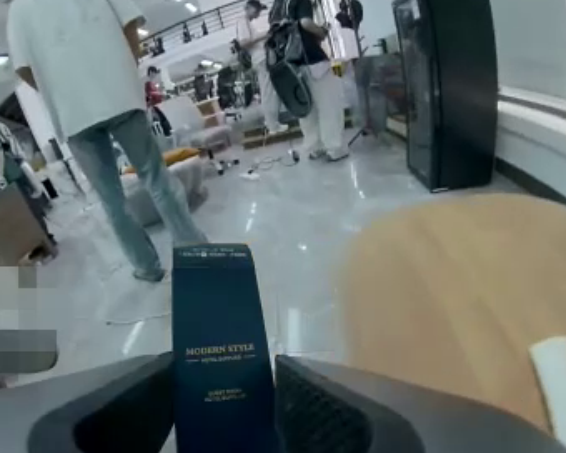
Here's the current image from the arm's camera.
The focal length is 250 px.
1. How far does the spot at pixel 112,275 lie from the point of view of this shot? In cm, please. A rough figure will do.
roughly 120 cm
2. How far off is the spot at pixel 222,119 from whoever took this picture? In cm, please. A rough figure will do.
roughly 262 cm
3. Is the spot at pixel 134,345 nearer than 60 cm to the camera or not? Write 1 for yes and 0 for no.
0
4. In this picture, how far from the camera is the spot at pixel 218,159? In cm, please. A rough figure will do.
roughly 295 cm
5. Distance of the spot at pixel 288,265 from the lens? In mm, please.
roughly 1053 mm
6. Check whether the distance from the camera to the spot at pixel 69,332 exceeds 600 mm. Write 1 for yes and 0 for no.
1
